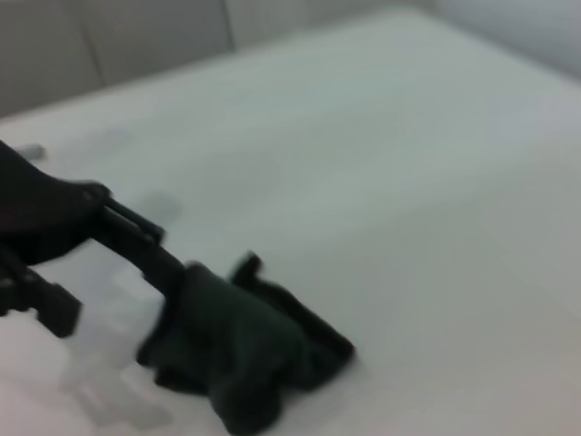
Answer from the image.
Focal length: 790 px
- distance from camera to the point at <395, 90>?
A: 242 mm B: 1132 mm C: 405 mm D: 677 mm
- D: 677 mm
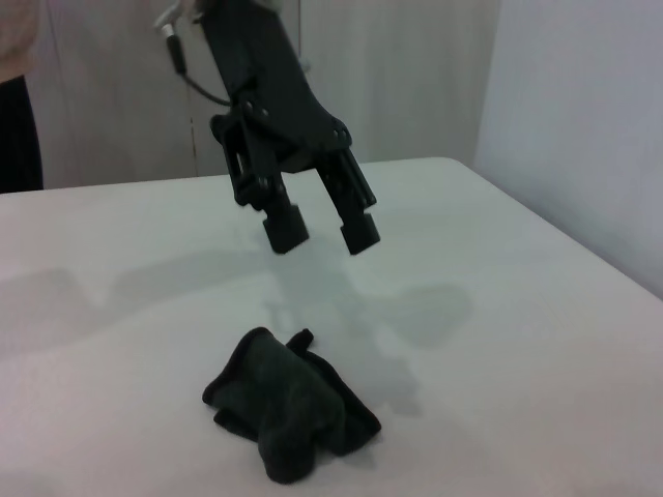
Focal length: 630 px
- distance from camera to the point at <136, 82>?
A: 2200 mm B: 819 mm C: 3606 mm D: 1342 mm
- D: 1342 mm
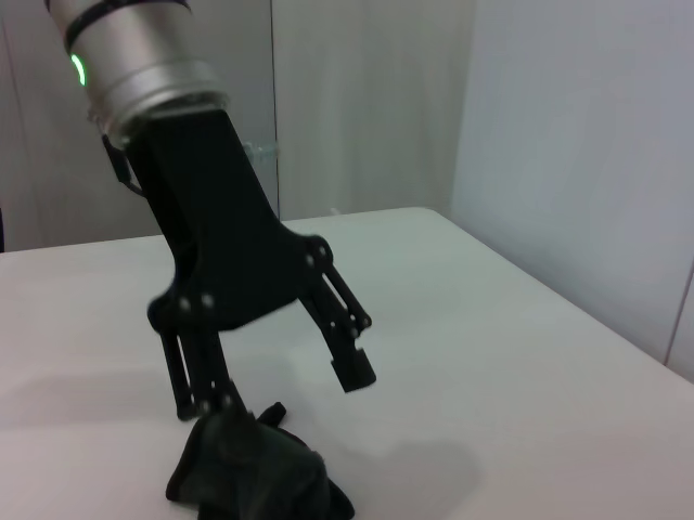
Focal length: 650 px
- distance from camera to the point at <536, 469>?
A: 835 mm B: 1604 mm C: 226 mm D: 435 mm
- D: 435 mm
